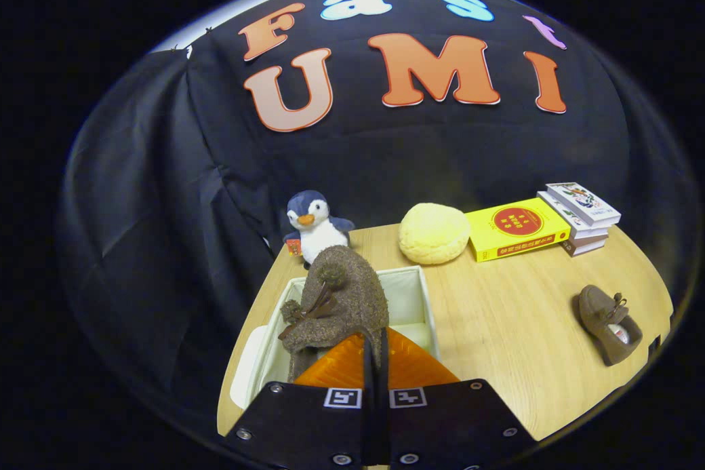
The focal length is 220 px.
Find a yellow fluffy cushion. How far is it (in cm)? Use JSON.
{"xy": [435, 227], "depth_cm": 45.9}
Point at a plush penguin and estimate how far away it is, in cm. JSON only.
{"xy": [324, 228], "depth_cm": 51.4}
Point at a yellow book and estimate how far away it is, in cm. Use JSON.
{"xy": [516, 227], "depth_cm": 48.2}
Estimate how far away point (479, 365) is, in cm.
27.4
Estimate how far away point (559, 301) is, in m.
0.33
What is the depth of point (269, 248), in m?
0.91
